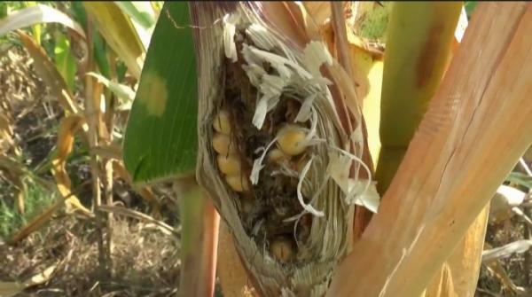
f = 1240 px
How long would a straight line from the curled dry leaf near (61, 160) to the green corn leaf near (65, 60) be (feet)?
0.7ft.
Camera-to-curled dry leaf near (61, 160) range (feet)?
7.9ft.
